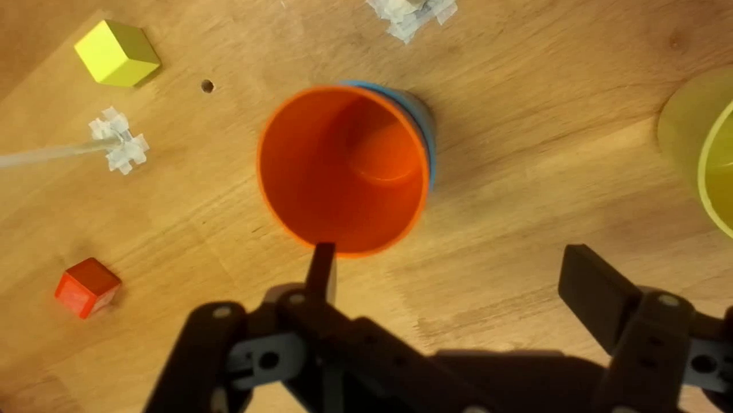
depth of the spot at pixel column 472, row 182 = 0.271 m
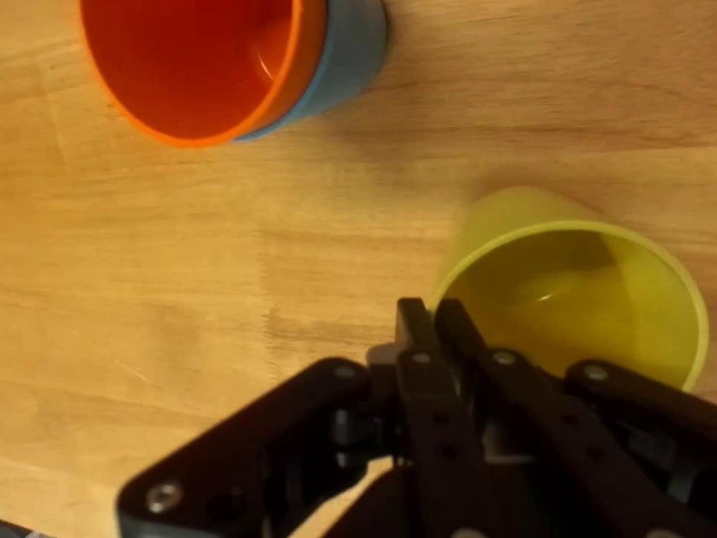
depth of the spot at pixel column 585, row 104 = 0.218 m
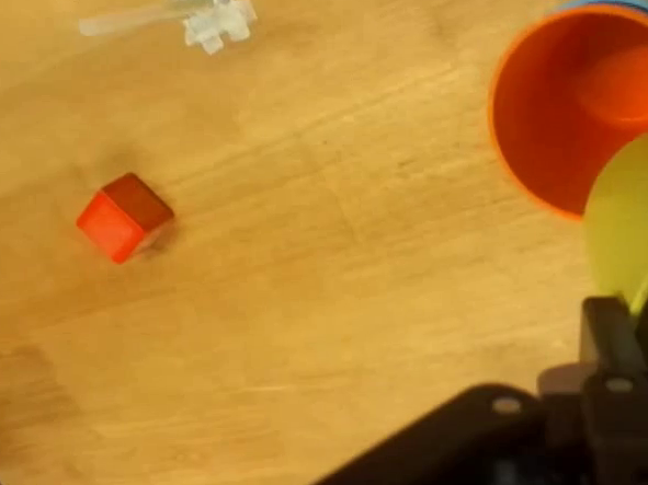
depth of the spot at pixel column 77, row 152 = 0.538 m
